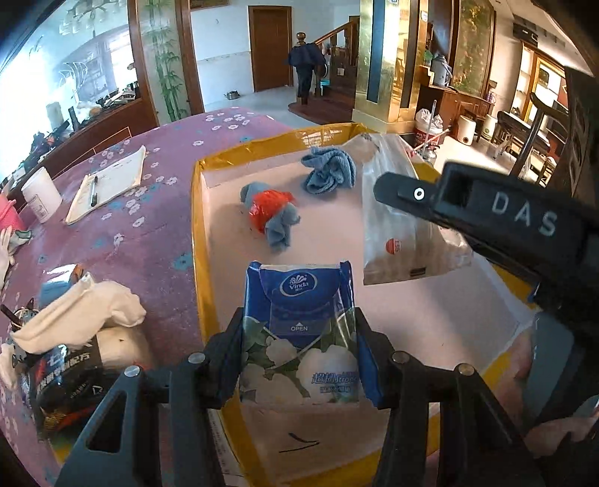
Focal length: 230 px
Operator: Distance of the blue tissue pack at (300,330) from camera < 50 mm?
Robot: No
Operator: depth of the blue cloth at (330,171)
Robot: 224 mm
Operator: From the camera, how far is point (277,68)?
Robot: 3589 mm
Operator: In this image, which is closer: point (312,282) or point (417,82)?
Robot: Point (312,282)
